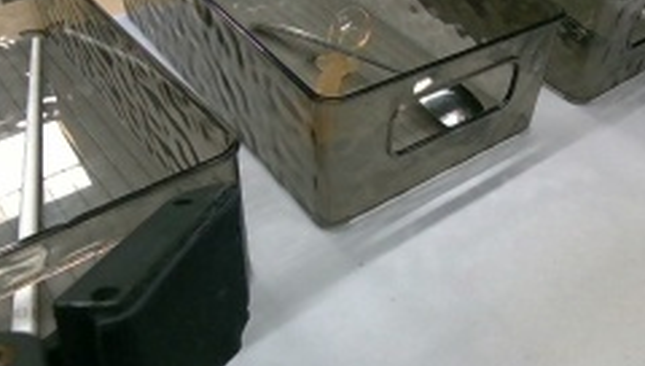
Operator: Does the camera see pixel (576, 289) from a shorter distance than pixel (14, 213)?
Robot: yes
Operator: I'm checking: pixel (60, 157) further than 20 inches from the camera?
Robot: no
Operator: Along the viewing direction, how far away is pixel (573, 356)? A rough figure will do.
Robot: about 9 inches
